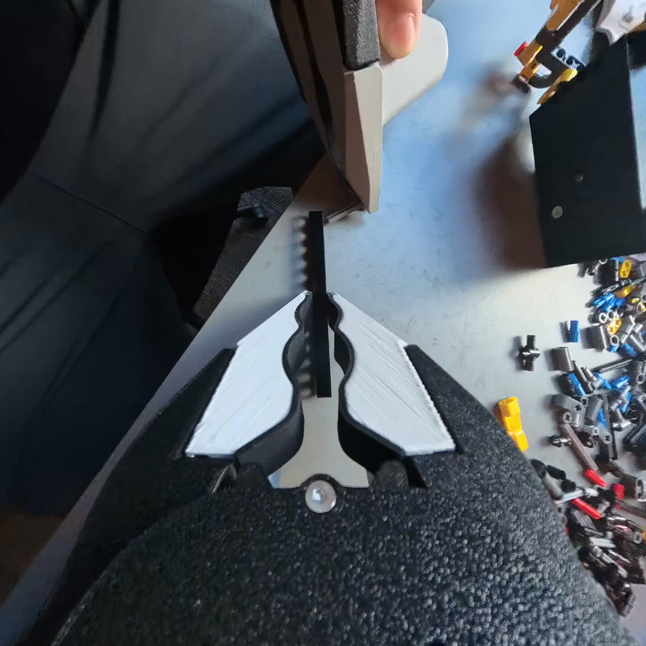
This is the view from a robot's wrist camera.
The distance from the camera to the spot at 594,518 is 18 cm.
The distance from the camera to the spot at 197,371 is 14 cm.
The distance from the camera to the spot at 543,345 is 19 cm.
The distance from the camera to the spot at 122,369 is 23 cm.
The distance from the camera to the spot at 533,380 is 18 cm.
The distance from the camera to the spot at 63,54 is 20 cm.
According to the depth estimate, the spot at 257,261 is 15 cm from the camera.
